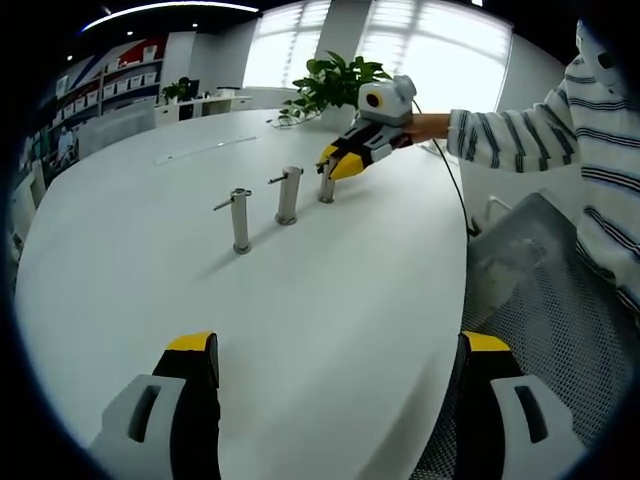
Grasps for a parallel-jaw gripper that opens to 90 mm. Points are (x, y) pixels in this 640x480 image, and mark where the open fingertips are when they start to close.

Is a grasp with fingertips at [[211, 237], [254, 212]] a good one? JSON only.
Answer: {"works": true}

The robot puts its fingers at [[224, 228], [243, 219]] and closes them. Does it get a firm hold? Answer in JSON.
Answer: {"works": false, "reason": "too_narrow"}

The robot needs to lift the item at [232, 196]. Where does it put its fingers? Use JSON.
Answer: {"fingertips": [[209, 239], [258, 211]]}

